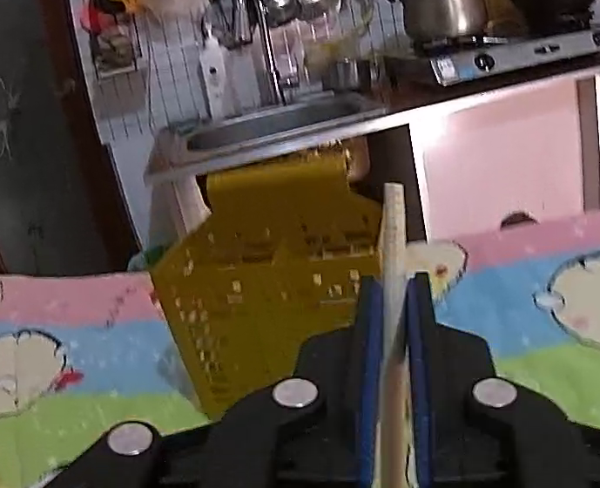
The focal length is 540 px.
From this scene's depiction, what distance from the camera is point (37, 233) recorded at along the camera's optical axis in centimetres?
170.1

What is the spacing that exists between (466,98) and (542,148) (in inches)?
13.78

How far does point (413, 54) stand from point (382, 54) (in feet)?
0.68

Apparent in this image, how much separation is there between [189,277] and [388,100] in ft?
3.60

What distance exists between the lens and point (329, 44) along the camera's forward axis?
1.59 m

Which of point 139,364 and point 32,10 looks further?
point 32,10

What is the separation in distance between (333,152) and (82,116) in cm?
86.3

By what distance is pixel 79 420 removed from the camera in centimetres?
41.1

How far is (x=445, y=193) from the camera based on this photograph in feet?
4.40

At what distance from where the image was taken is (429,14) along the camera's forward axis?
4.290 feet

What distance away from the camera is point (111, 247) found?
1750 mm

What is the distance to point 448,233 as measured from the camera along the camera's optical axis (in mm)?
1387

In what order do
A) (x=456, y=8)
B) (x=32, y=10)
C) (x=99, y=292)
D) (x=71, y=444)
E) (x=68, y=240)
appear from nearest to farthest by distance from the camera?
(x=71, y=444)
(x=99, y=292)
(x=456, y=8)
(x=32, y=10)
(x=68, y=240)

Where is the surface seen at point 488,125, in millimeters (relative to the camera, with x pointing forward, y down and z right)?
(1296, -301, 482)

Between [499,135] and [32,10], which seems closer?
[499,135]

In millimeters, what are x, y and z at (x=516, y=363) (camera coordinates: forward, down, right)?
(363, 92, 153)

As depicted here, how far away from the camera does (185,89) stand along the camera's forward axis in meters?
1.60

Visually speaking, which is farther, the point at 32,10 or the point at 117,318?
the point at 32,10

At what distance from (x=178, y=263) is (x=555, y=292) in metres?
0.30

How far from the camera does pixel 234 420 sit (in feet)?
0.23

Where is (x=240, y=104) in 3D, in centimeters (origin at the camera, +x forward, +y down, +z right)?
(162.9, -42.8, -19.1)

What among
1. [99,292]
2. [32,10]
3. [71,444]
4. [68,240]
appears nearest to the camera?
[71,444]

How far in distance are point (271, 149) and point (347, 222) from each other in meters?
0.78
